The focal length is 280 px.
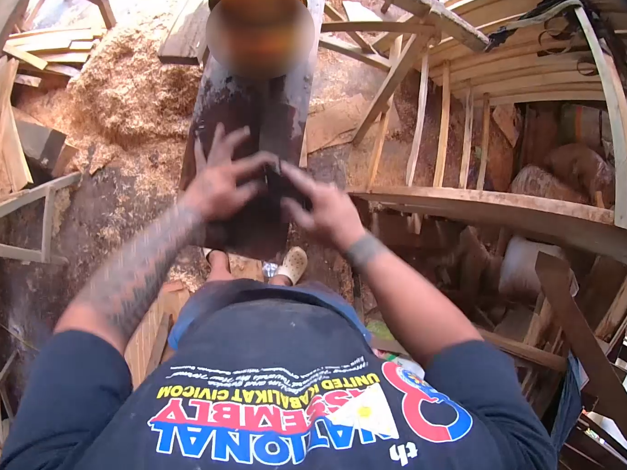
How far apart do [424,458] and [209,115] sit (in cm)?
60.3

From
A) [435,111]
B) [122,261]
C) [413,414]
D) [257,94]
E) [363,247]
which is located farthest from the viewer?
[435,111]

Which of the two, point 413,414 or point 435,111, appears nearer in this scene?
point 413,414

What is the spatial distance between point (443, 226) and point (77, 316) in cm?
182.1

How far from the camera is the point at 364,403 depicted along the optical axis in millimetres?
191

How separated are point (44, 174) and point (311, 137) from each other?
1.543 metres

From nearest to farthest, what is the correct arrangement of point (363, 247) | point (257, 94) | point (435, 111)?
point (363, 247), point (257, 94), point (435, 111)

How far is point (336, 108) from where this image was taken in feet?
5.088

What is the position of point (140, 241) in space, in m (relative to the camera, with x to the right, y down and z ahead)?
(-0.247, 0.006, 0.350)

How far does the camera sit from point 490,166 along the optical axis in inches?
86.71

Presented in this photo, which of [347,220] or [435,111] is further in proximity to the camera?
[435,111]

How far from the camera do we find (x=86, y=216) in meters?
1.277

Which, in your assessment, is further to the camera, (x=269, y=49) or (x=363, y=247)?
(x=269, y=49)

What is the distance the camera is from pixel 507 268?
1.982 meters

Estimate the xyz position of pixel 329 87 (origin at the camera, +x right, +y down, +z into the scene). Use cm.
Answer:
(11.7, -88.8, 153.8)

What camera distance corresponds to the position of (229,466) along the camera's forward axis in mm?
128

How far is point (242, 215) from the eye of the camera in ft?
1.665

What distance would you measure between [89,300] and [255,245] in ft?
1.041

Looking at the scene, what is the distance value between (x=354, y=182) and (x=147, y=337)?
129.4 cm

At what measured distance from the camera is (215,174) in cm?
43.5

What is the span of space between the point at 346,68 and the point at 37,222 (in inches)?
86.91

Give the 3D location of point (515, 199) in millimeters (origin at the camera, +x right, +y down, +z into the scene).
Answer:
(587, -111, 656)

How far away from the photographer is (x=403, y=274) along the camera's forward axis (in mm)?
415
